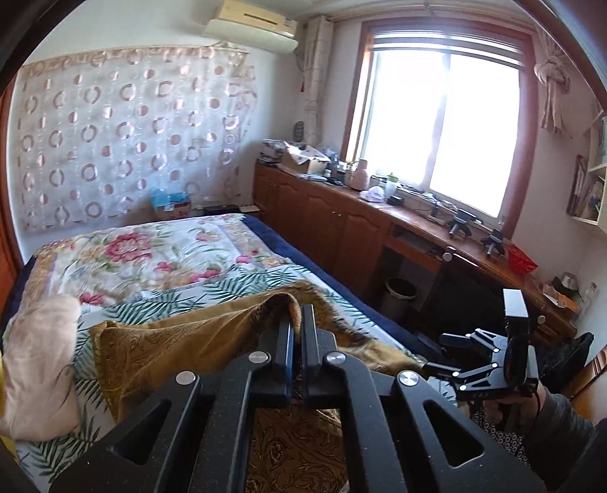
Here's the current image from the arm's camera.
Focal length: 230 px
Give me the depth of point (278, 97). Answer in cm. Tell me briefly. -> The z-distance from the camera to point (278, 97) is 185.4 cm.
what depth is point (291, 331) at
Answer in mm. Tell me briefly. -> From the lens, point (291, 331) is about 99 mm away.
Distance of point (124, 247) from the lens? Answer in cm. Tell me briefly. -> From the viewpoint of this photo, point (124, 247) is 89.9 cm away.
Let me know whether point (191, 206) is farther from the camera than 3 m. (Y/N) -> N
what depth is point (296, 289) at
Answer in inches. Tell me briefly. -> Measured from the camera, point (296, 289) is 16.7 in away.
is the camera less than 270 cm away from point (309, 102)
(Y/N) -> Y
